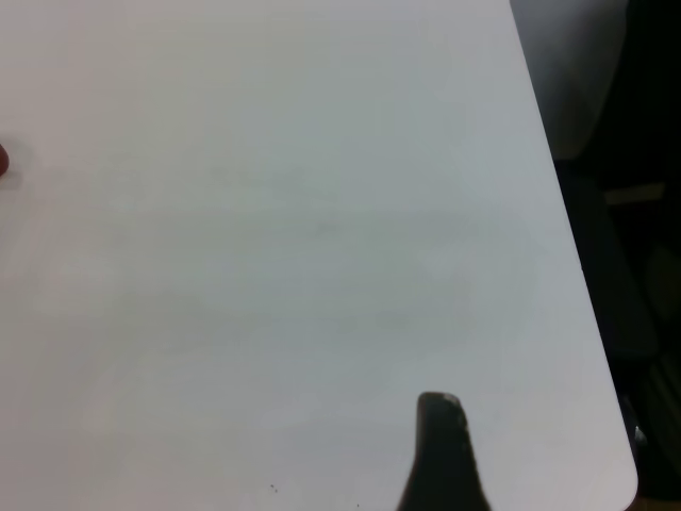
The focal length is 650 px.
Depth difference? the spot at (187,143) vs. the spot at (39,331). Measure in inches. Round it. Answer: 4 in.
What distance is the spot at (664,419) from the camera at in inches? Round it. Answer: 25 in.
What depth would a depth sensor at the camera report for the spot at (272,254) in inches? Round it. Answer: 21 in.
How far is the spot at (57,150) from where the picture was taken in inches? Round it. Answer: 23 in.
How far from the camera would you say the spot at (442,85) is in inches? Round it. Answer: 25 in.
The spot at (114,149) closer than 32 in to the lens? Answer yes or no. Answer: Yes.
